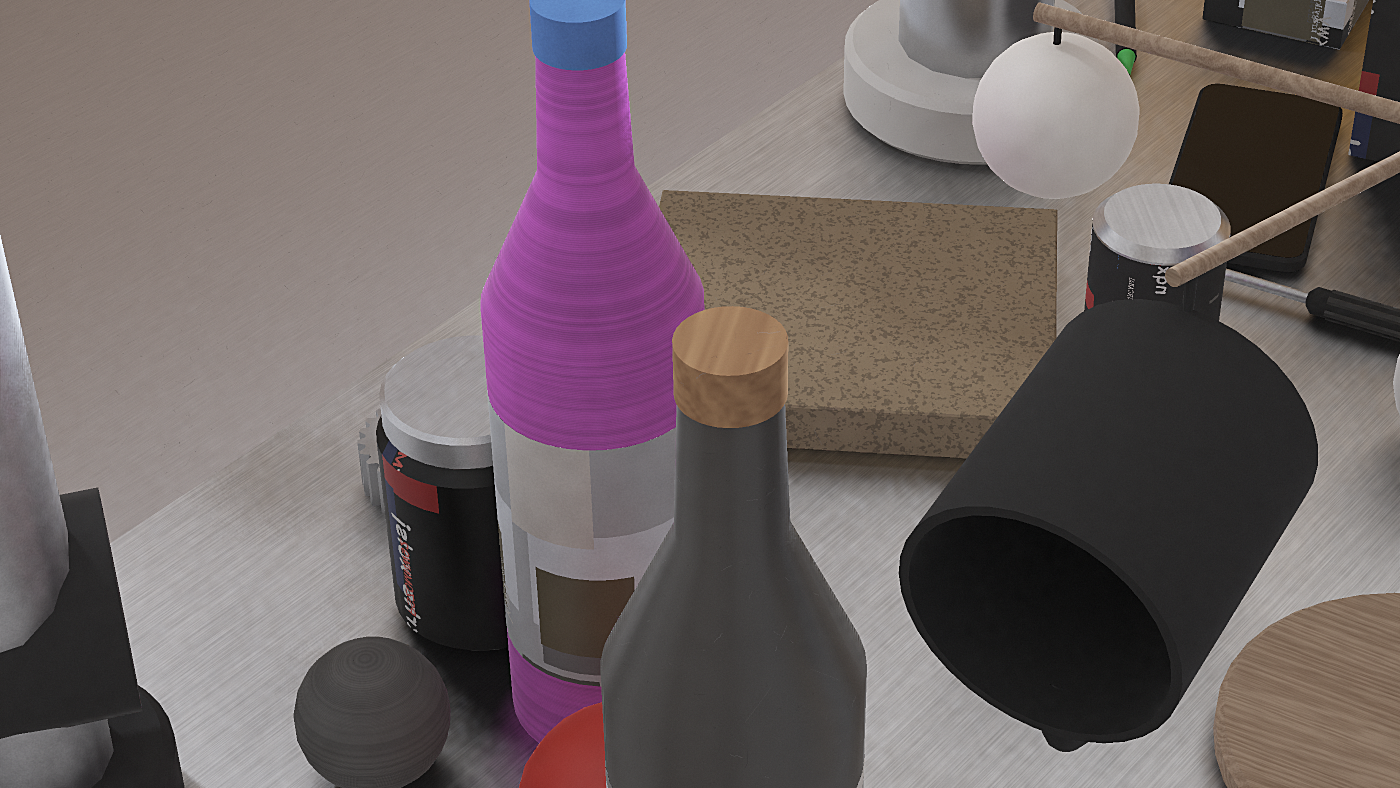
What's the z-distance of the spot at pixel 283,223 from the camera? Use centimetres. 236.5
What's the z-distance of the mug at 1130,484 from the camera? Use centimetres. 65.2
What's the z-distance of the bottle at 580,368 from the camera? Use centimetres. 86.0
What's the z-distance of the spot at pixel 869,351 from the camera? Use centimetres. 113.2
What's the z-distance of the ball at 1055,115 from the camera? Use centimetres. 87.0
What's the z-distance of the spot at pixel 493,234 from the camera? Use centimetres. 234.6
